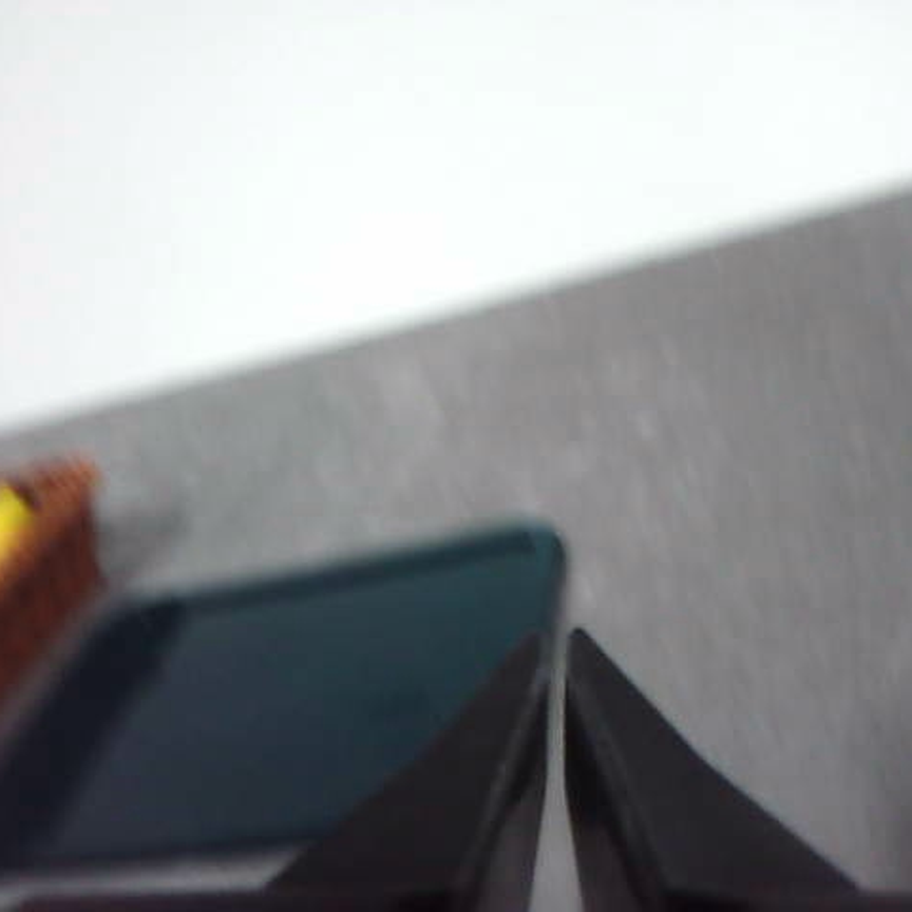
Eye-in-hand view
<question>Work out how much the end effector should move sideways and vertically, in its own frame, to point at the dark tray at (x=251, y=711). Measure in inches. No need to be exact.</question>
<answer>left: 5 inches; down: 7 inches</answer>
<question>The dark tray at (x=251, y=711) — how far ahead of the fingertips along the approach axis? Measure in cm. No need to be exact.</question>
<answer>~21 centimetres</answer>
